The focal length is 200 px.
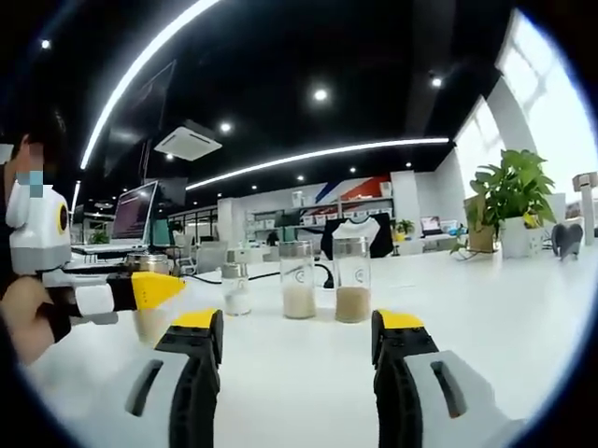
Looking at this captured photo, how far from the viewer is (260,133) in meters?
3.260

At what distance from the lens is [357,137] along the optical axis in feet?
11.698

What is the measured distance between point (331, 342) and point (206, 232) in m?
5.756

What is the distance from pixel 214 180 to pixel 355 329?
16.261ft

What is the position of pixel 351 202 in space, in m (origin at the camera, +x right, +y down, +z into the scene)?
(1.441, -0.583, 5.081)

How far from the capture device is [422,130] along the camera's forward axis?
119.59 inches

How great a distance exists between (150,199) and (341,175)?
5203 millimetres

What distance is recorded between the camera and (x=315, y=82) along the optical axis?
2.104 m

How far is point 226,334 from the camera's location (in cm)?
22.7

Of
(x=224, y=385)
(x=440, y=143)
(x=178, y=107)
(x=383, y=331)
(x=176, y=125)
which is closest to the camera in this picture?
(x=383, y=331)

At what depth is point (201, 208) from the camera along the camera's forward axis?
17.775ft

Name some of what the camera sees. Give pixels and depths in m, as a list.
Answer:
- bottle (149,265): 0.132 m
- small shaker (236,289): 0.300 m

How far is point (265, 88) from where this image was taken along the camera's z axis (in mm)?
2147

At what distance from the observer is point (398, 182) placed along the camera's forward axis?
4628 millimetres

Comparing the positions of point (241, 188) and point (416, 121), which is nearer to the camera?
point (416, 121)

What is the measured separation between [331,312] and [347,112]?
127.73 inches

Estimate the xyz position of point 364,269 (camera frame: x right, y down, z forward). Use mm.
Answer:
(94, 63, 258)

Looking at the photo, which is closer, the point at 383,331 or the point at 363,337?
the point at 383,331
